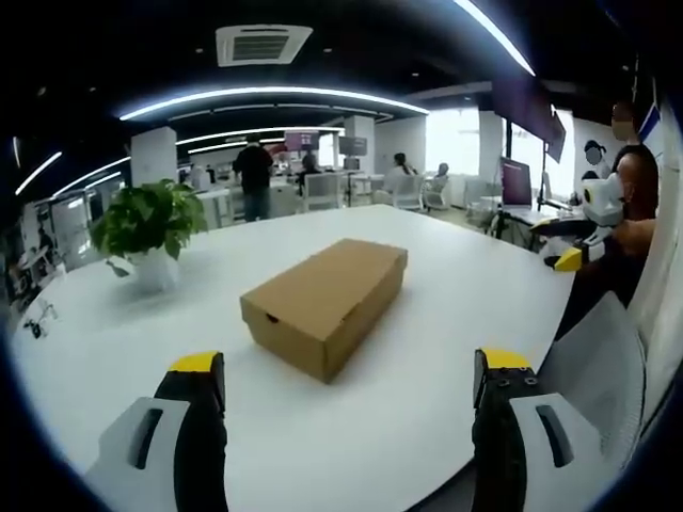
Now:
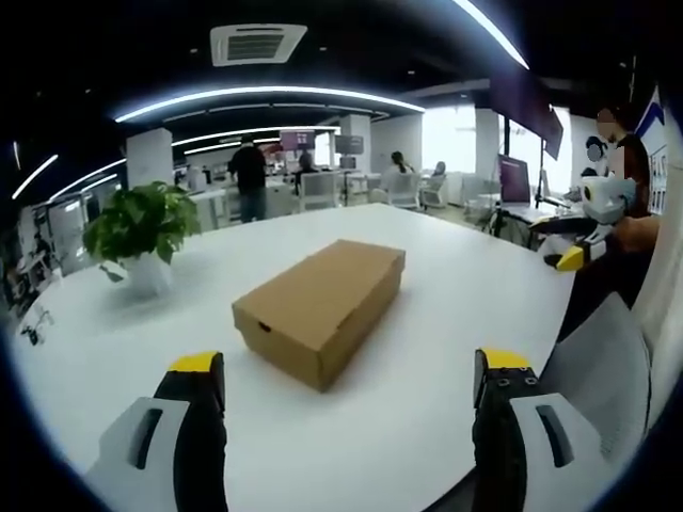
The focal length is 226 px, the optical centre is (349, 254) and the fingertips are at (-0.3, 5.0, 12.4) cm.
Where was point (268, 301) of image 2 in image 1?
[274, 296]
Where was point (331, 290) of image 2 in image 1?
[335, 286]
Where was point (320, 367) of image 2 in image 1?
[325, 358]
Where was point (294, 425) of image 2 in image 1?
[298, 415]
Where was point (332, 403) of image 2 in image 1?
[336, 395]
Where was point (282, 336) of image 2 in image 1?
[289, 327]
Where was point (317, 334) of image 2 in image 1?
[323, 326]
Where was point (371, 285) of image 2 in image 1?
[374, 282]
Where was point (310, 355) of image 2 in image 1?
[315, 346]
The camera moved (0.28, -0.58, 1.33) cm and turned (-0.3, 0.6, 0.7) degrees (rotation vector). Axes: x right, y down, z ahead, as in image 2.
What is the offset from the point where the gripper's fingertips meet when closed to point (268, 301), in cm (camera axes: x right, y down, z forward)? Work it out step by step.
Same point in image 1: (274, 296)
Lens distortion: small
Corrected for the turn = (274, 296) rotated by (0.3, -0.6, -0.7) degrees = (272, 296)
Disparity in y = 296 - 301 = -5 px, too small to triangulate
Depth by eye: about 29.0 cm
Right of the camera: about -11.1 cm
Down from the camera: about 6.4 cm
From the fingertips = (right, down, depth) - fingertips = (-11.1, 6.4, 29.0) - (-0.3, 5.0, 12.4) = (-10.8, 1.4, 16.6) cm
Between the fingers? no
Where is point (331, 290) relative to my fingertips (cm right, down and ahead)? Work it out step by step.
Same point in image 1: (335, 286)
Lens distortion: small
Corrected for the turn = (335, 286) rotated by (0.3, -0.6, -0.7) degrees = (333, 285)
Disparity in y = 285 - 290 = -5 px, too small to triangulate
Depth by eye: about 31.7 cm
Right of the camera: about -2.6 cm
Down from the camera: about 5.2 cm
From the fingertips = (right, down, depth) - fingertips = (-2.6, 5.2, 31.7) - (-0.3, 5.0, 12.4) = (-2.3, 0.2, 19.3) cm
Between the fingers? no
